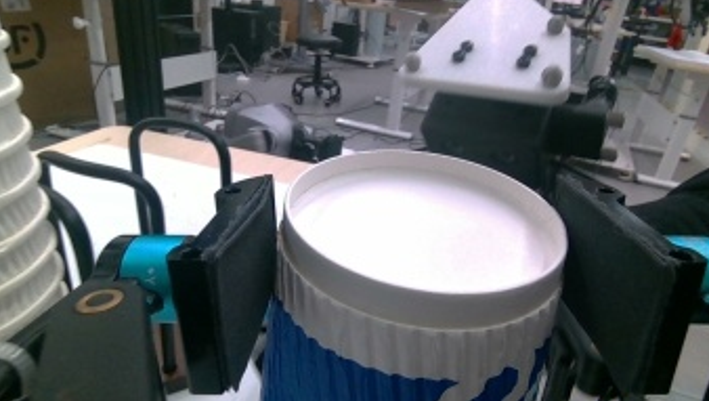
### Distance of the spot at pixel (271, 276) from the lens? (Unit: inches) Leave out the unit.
4

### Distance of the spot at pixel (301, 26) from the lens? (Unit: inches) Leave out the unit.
165

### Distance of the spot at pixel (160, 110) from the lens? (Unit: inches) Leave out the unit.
54

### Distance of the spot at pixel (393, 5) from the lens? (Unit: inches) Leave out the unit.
92

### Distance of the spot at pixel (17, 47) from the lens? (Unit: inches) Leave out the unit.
85

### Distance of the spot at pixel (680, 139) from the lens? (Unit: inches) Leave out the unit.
97

